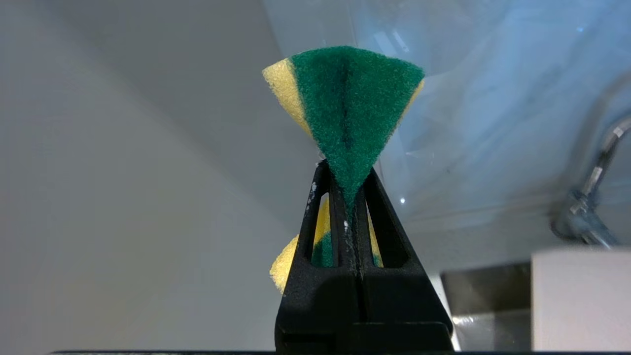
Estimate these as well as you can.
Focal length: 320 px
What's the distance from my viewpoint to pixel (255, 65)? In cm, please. 46.3
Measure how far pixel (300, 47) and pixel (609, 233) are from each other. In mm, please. 603
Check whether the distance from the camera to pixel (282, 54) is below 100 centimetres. yes
